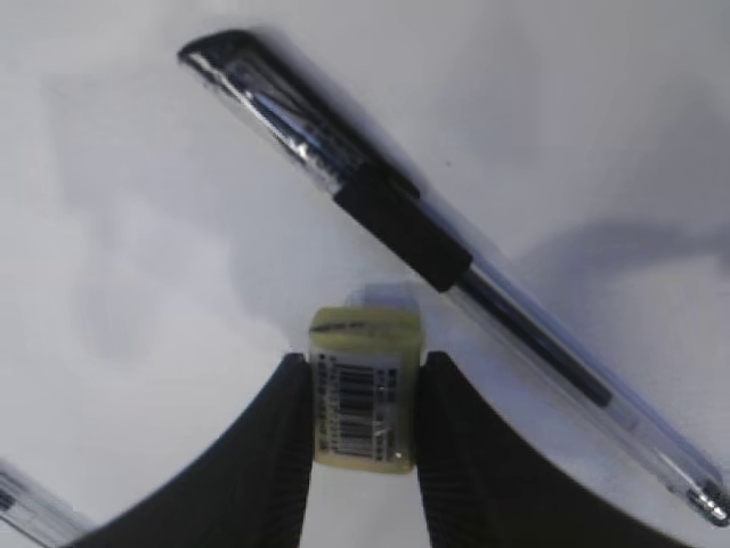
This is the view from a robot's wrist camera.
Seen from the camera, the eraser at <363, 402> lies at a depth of 10.7 centimeters.
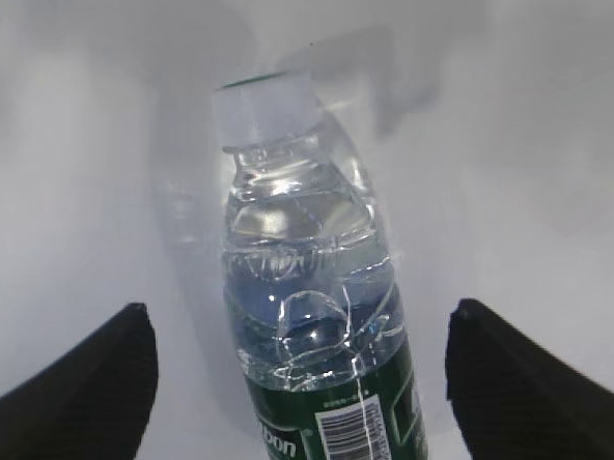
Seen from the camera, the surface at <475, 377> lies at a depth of 10.4 centimeters.
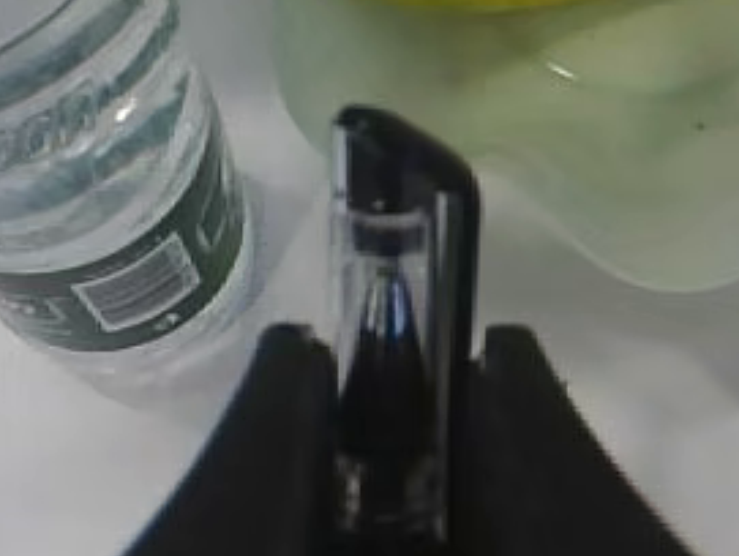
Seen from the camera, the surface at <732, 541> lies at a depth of 30.0 centimeters.
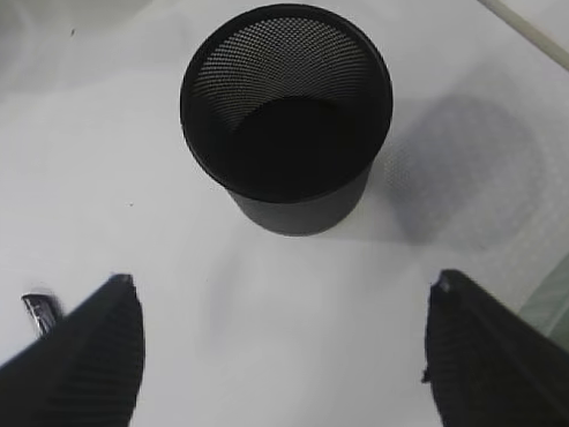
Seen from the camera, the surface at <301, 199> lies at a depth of 20.8 centimeters.
